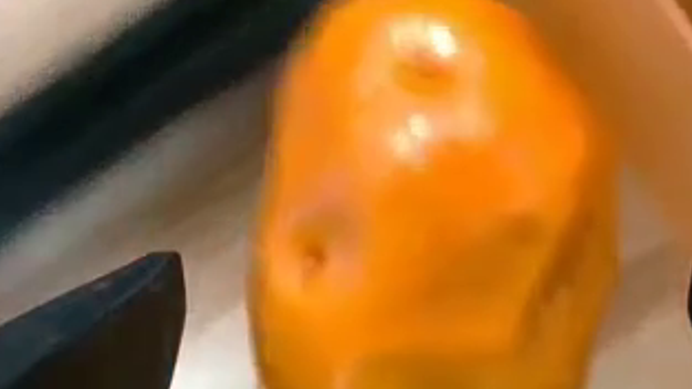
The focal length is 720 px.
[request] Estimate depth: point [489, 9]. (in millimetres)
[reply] 100 millimetres
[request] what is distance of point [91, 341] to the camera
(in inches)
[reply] 3.2 inches
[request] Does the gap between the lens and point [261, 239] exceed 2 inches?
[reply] yes
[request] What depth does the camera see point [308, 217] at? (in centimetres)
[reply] 9.7 centimetres
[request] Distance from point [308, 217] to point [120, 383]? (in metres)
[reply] 0.031 metres
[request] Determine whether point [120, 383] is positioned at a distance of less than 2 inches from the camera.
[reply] no
